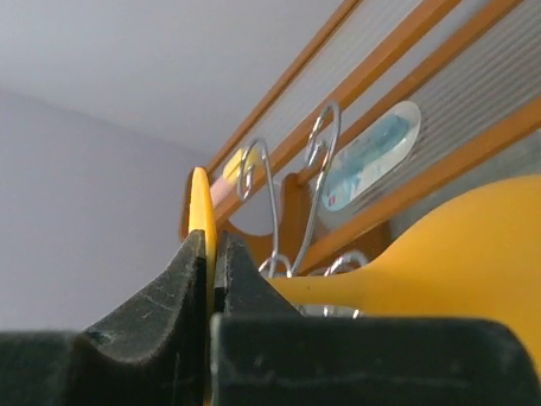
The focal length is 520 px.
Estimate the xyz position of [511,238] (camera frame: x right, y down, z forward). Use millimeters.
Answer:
(69, 10, 152)

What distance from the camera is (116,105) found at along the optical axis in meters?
0.834

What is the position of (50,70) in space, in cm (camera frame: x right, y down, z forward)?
(-33.8, -20.3, 76.1)

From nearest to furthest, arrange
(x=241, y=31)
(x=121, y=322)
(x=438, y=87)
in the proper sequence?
(x=121, y=322) < (x=438, y=87) < (x=241, y=31)

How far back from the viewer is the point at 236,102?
79.6cm

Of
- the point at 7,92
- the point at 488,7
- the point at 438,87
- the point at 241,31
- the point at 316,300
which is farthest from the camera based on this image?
the point at 7,92

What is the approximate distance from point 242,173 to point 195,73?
315 mm

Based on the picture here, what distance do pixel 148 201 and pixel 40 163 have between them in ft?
0.617

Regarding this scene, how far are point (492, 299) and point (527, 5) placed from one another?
0.394 meters

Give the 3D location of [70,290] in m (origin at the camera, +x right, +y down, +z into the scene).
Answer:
(-0.311, 0.135, 0.784)

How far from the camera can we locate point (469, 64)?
0.485 metres

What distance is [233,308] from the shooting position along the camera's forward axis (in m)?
0.090

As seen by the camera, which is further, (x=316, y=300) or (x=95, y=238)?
(x=95, y=238)

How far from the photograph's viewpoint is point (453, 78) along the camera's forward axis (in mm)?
494

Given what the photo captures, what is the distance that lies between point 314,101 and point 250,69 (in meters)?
0.282

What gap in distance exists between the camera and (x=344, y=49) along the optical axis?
0.425 metres

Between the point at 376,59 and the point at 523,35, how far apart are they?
17.7 centimetres

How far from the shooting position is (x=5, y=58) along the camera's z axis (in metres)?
0.741

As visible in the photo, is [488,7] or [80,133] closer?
[488,7]

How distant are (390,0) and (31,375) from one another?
0.399 m

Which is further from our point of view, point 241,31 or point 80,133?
point 80,133

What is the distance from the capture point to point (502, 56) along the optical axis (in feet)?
1.494

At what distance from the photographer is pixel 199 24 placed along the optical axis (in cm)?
64.1
